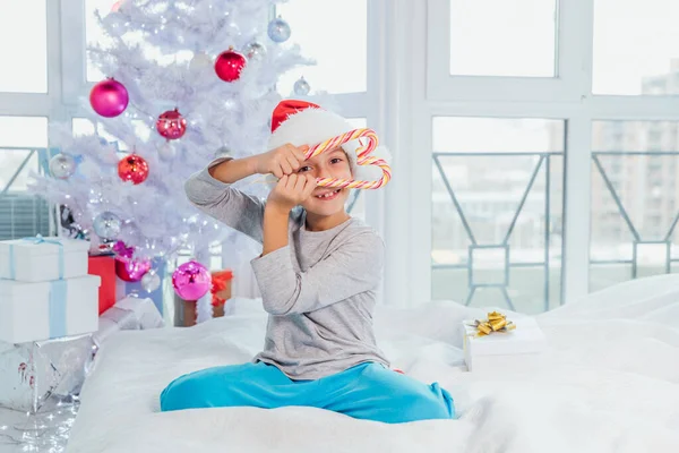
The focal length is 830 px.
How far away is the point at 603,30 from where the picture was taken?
3.21 metres

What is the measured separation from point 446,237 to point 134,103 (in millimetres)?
1324

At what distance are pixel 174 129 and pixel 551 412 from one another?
5.01 ft

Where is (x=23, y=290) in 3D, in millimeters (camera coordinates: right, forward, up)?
(-807, 2123, -163)

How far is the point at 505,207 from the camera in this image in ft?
10.9

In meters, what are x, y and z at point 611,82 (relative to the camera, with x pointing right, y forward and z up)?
(1.06, 3.23, 0.56)

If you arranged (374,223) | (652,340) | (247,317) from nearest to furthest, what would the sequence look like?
1. (652,340)
2. (247,317)
3. (374,223)

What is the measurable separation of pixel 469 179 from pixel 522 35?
590 mm

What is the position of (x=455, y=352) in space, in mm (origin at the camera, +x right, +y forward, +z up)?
(289, 2076, -315)

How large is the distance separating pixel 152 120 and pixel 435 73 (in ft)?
3.53

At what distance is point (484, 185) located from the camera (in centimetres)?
331

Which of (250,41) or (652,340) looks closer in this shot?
(652,340)

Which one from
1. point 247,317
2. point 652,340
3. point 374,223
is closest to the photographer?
point 652,340

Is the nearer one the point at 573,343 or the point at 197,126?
the point at 573,343

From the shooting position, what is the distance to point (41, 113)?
10.4ft

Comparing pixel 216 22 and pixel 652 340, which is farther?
pixel 216 22

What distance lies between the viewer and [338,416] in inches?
56.7

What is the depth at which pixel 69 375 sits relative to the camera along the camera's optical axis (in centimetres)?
224

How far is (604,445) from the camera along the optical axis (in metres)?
1.33

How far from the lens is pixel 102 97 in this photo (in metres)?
2.53

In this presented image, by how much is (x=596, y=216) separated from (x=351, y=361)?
2063 mm

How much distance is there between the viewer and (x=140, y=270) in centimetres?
266

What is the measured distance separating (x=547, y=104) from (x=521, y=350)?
153 cm
